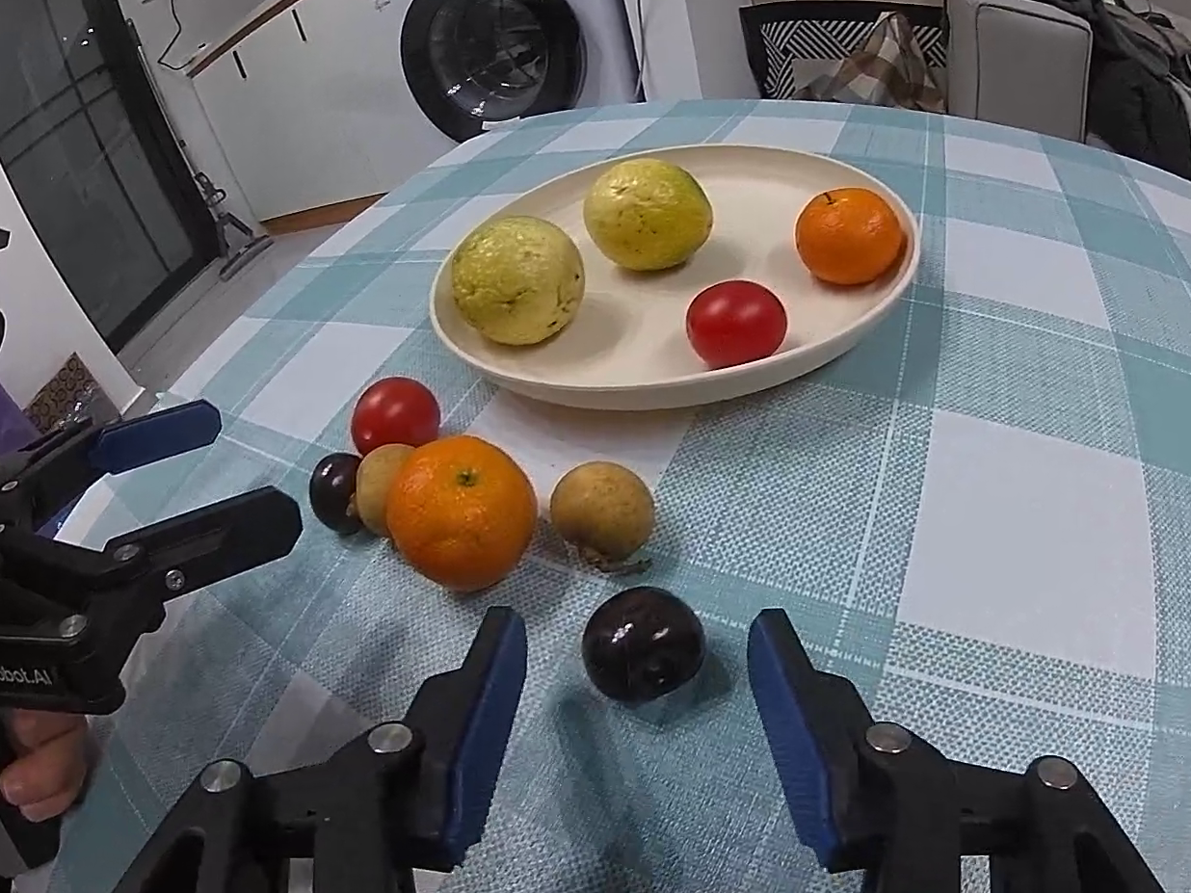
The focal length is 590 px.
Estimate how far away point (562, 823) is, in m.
0.12
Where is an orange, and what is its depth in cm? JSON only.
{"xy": [459, 505], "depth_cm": 13.8}
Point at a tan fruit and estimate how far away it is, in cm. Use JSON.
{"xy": [373, 479], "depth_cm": 16.1}
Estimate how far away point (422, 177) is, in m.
0.43
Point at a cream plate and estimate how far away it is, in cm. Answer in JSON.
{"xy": [624, 356], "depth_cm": 20.7}
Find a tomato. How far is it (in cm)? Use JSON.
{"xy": [737, 322], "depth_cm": 17.2}
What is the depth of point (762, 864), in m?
0.10
